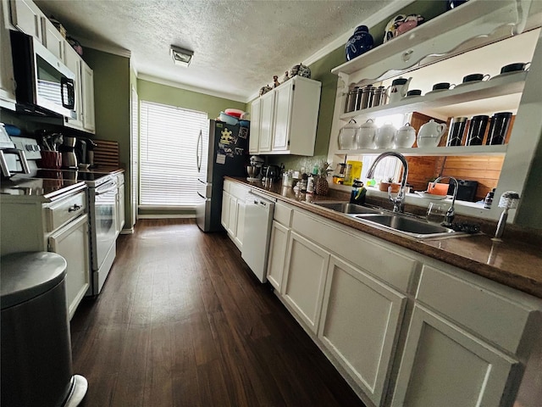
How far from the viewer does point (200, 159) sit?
3.70 metres

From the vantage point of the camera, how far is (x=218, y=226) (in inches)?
140

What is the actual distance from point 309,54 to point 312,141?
968 millimetres

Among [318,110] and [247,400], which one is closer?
[247,400]

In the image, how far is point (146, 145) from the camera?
12.3 ft

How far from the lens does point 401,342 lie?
2.91 feet

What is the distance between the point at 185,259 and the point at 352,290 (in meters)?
1.94

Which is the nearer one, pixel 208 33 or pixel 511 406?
pixel 511 406

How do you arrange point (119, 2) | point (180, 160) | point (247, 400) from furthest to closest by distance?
point (180, 160) > point (119, 2) > point (247, 400)

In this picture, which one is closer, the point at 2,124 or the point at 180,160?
the point at 2,124

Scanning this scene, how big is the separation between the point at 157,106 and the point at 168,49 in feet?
4.34

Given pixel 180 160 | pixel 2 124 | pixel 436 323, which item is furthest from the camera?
pixel 180 160

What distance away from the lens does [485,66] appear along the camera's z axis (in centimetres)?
151

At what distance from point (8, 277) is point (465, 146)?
2.20 m

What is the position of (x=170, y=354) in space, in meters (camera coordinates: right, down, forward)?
(-0.59, 0.88, 1.27)

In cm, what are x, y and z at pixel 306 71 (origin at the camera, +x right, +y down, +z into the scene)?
(38, -141, 234)

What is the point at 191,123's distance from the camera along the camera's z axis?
398 centimetres

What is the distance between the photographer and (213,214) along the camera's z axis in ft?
11.5

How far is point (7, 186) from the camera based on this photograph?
1157 millimetres

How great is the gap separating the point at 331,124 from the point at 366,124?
49cm

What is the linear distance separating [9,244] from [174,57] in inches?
102

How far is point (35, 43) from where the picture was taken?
4.52ft

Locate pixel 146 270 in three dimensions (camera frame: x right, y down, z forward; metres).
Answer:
(-1.24, 0.66, 2.17)
